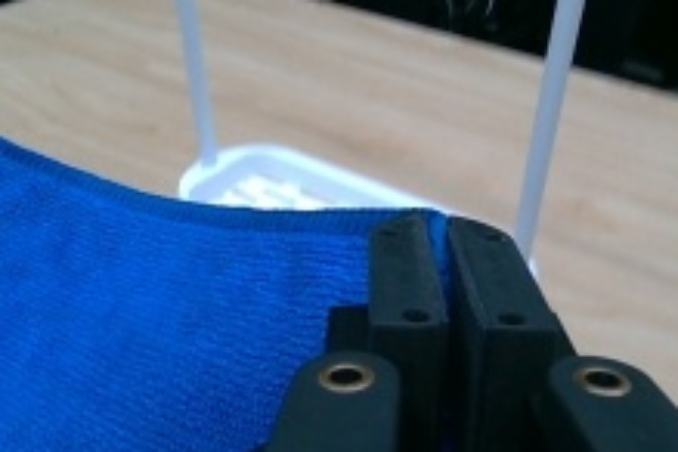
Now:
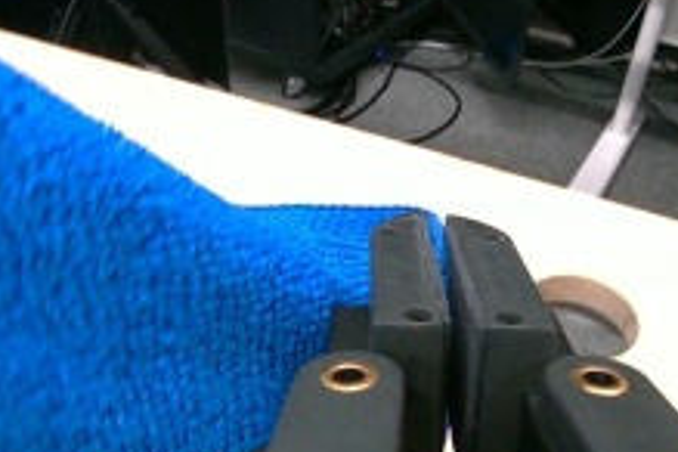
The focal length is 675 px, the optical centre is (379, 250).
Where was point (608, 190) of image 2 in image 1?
out of view
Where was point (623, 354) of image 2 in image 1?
out of view
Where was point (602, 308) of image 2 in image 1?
out of view
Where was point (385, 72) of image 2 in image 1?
hidden
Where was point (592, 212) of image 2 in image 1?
out of view
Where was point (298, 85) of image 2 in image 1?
hidden
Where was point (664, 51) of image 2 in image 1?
out of view
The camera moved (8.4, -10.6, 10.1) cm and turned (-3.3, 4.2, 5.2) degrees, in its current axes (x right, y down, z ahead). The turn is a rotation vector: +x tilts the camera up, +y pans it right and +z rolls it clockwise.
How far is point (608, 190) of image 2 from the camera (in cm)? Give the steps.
Same point in image 1: out of view, so can't triangulate
Depth by eye ≈ 141.4 cm
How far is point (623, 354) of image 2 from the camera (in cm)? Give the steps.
Same point in image 1: out of view, so can't triangulate
Depth by eye ≈ 26.8 cm
